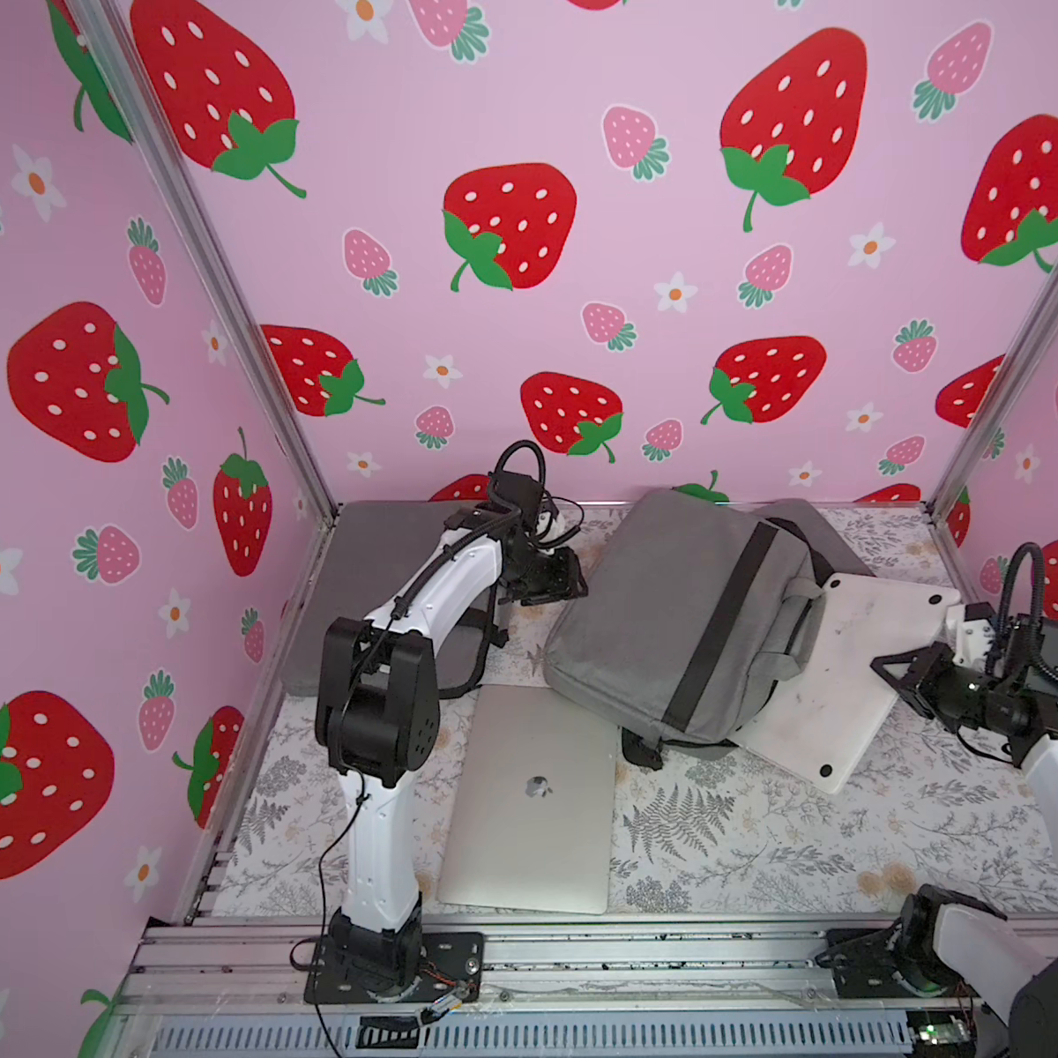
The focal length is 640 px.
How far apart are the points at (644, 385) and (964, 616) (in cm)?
60.5
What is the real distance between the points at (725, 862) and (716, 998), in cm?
14.9
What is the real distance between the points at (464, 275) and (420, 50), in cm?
26.0
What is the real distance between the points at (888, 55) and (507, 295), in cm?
54.9
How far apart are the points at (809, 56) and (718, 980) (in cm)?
106.9
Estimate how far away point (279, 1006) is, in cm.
73.2
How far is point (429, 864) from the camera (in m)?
0.834
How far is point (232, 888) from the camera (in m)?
0.820
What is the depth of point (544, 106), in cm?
78.2
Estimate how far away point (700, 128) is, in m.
0.797
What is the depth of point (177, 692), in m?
0.833
